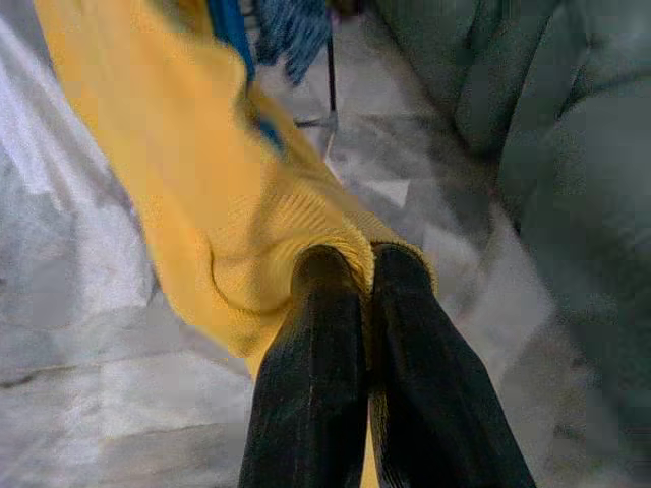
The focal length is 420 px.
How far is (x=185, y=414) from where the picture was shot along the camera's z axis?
2.546 feet

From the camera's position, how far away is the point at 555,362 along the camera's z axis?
2.893 feet

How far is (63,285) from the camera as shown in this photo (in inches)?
36.52

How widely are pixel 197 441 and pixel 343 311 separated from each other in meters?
0.805

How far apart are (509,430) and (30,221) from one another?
1.258 meters

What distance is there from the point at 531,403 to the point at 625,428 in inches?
7.89

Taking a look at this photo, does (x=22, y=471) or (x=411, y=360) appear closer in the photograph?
(x=411, y=360)

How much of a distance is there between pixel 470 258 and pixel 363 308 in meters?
1.005

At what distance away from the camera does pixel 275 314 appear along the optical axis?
0.353ft

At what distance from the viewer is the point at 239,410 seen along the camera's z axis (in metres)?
0.783

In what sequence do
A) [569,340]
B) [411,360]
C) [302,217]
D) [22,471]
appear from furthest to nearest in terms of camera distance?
[569,340] > [22,471] > [302,217] > [411,360]

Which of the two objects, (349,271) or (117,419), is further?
(117,419)

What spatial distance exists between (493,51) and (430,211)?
420 mm

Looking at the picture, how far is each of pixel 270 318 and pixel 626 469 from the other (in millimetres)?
1023

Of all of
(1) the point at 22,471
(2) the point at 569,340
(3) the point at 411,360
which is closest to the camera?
(3) the point at 411,360

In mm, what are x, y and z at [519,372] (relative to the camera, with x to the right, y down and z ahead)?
(408, 276, 866)

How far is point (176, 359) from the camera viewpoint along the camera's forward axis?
83.4 centimetres

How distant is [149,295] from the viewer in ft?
2.999

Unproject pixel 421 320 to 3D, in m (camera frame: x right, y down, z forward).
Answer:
(0.015, 0.013, 0.066)

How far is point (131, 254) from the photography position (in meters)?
0.977

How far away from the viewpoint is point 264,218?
0.342 feet

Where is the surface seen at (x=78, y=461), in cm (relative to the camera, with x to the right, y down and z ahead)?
(-44.7, 39.2, 73.1)

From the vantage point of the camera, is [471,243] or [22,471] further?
[471,243]
